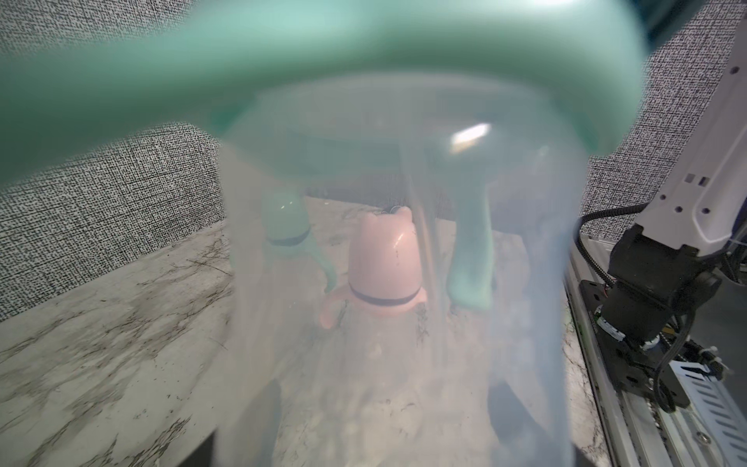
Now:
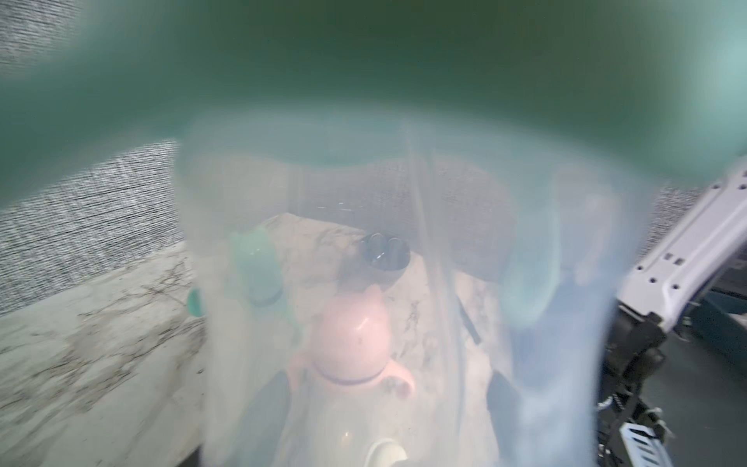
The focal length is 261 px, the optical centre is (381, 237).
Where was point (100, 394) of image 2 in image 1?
[163, 344]
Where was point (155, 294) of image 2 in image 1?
[199, 266]
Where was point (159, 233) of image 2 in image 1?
[197, 216]
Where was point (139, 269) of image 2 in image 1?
[183, 247]
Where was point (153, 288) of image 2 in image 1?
[197, 261]
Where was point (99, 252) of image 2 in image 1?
[148, 233]
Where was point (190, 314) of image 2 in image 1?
[232, 280]
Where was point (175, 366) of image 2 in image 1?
[223, 322]
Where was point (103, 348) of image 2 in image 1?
[161, 309]
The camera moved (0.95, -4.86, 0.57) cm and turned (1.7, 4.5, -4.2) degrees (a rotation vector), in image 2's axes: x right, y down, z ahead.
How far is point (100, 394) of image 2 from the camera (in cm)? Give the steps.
Match in image 1: (163, 344)
Lens distortion: small, but non-square pixels can throw off triangulation
Depth by eye ≈ 27.8 cm
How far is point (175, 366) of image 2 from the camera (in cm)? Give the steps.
Match in image 1: (223, 322)
Lens distortion: small, but non-square pixels can throw off triangulation
Depth by eye ≈ 31.6 cm
